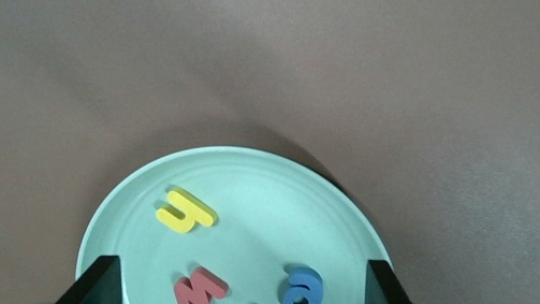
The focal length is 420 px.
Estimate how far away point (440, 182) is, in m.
0.25
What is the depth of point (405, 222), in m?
0.26
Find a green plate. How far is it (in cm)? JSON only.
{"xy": [278, 194], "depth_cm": 25.9}
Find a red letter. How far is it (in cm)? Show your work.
Location: (200, 289)
Edge pixels: (177, 301), (218, 278)
Size in the image = √((218 - 177)² + (301 - 278)²) = 47 px
Real size ≈ 3.2 cm
Distance from the camera = focal length · real size / size in the image = 420 · 3.2 / 47 = 28.6 cm
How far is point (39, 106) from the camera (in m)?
0.28
